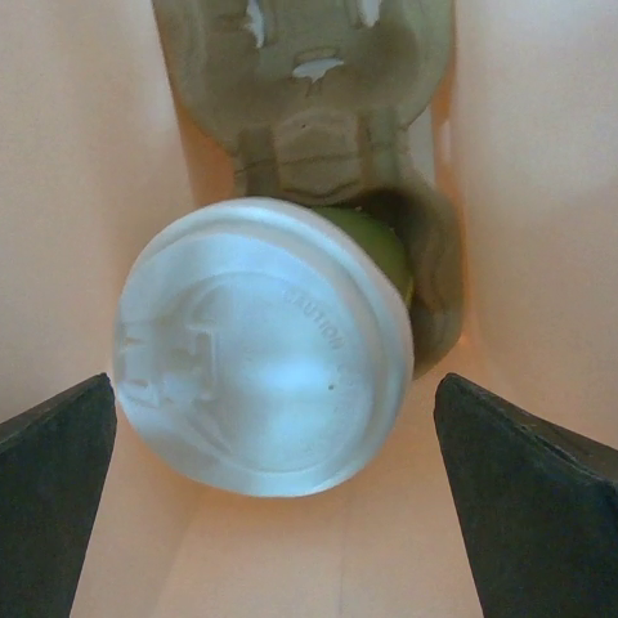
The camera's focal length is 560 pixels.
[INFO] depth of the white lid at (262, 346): 5.4 inches.
